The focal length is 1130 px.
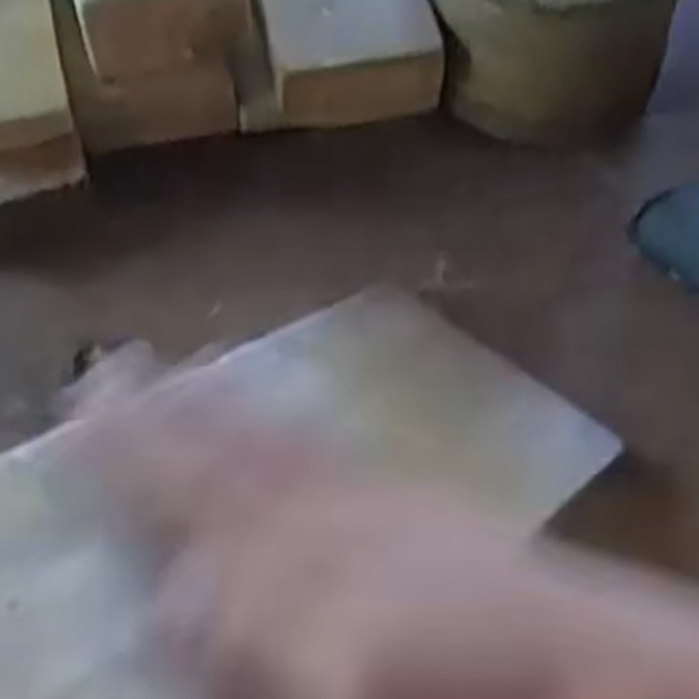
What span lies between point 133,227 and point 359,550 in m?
0.225

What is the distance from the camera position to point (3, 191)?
0.422 m

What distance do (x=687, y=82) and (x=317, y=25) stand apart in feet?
0.550

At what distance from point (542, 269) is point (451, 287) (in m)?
0.037

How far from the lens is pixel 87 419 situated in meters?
0.299

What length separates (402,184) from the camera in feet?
1.494

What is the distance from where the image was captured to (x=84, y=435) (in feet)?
0.963

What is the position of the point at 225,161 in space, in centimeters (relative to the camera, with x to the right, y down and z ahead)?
(-5.0, -7.5, 45.7)

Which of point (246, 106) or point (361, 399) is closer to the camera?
point (361, 399)

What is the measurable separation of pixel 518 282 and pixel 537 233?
0.93 inches

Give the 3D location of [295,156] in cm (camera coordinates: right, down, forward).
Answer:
(-2.2, -7.7, 45.7)

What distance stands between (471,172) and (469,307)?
6.0 centimetres

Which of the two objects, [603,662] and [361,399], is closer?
[603,662]

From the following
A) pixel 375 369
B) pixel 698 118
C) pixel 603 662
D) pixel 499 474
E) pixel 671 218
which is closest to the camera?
pixel 603 662

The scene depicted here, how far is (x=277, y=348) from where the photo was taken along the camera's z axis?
0.363 metres

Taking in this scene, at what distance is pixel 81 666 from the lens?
0.236 metres

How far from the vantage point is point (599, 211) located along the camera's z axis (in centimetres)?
45.5

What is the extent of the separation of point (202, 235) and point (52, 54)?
0.295 feet

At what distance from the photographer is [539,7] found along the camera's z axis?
0.423 metres

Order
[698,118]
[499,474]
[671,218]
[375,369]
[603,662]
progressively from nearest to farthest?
[603,662], [499,474], [375,369], [671,218], [698,118]

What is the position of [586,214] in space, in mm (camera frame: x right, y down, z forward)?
(94, -53, 455)

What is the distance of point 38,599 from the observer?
24.7 cm

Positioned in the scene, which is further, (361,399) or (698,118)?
(698,118)
